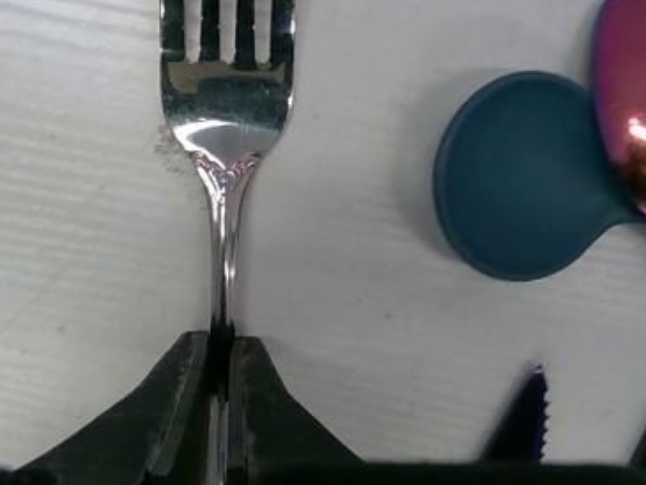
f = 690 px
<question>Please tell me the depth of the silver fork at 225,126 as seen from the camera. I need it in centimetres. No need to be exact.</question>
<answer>roughly 14 cm</answer>
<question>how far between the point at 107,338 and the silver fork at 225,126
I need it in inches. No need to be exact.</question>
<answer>roughly 2 in</answer>
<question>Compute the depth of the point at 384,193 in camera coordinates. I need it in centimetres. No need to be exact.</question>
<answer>roughly 15 cm</answer>
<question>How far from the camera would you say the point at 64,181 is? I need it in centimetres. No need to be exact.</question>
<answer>roughly 14 cm</answer>
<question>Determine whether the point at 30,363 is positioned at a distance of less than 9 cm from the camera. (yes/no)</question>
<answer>no</answer>
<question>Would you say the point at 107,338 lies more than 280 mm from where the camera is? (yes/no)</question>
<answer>no</answer>
